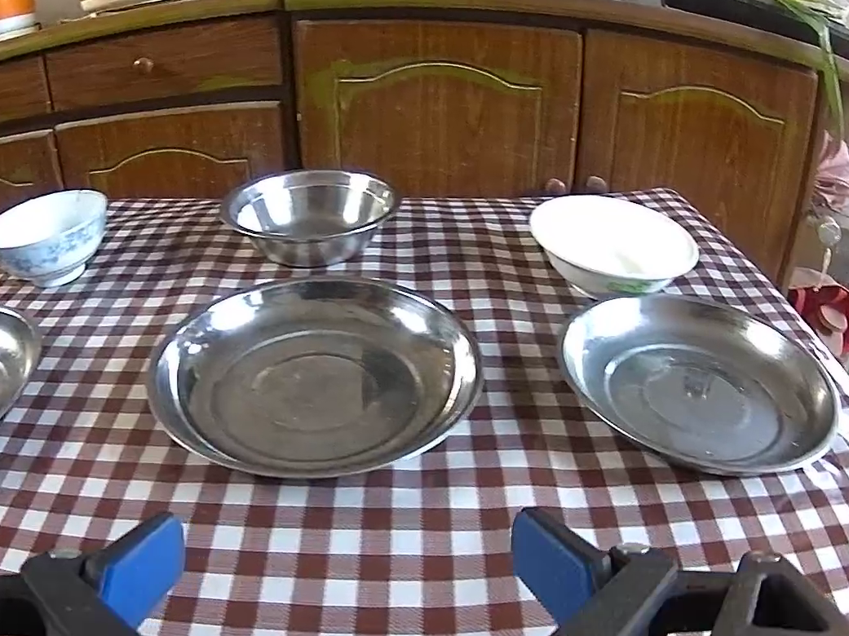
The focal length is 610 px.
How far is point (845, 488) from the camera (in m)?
0.284
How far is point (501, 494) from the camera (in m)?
0.314
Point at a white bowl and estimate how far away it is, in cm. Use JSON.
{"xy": [46, 251], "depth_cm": 48.7}
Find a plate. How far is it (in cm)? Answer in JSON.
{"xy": [323, 377], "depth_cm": 41.2}
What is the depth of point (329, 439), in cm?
36.1
